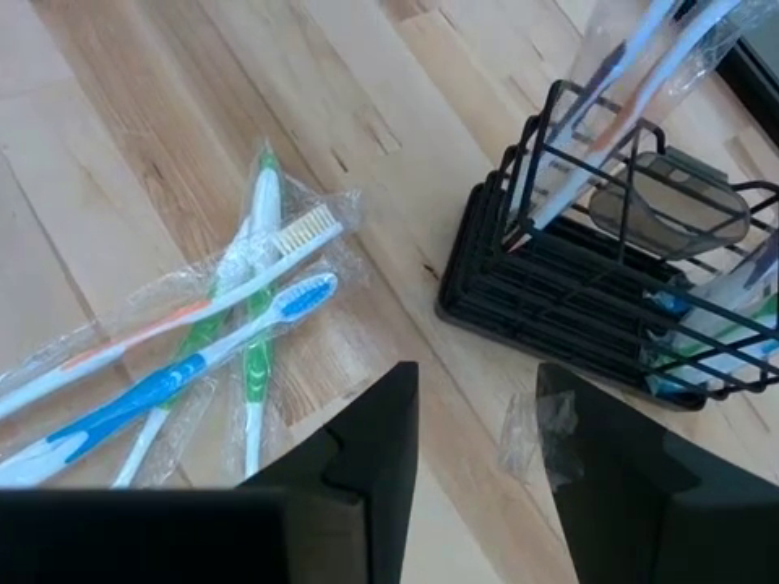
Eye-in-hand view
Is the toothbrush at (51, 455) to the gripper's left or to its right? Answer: left
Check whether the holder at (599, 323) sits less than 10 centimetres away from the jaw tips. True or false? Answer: false
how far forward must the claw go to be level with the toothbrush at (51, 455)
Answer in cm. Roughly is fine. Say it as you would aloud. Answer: seven centimetres
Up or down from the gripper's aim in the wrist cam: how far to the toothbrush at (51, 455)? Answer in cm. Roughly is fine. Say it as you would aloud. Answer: down seven centimetres
